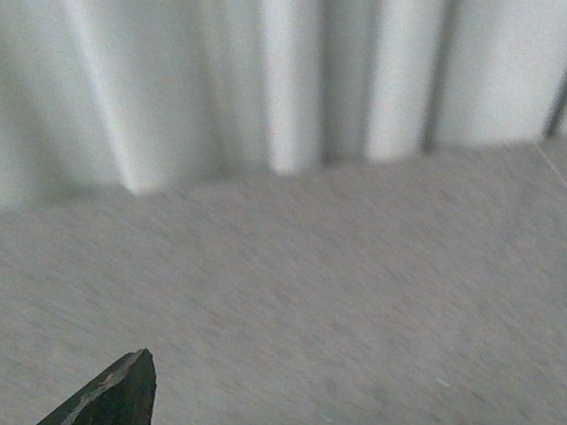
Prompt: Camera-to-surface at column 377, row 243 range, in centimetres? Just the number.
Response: 37.8

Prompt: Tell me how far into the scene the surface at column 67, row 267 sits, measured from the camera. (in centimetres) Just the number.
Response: 37.1

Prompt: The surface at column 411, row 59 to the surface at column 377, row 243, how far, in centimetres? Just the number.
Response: 13.4

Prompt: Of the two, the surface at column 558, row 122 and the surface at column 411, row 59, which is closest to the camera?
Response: surface at column 411, row 59

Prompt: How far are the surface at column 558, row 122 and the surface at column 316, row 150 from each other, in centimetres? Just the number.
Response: 21.2

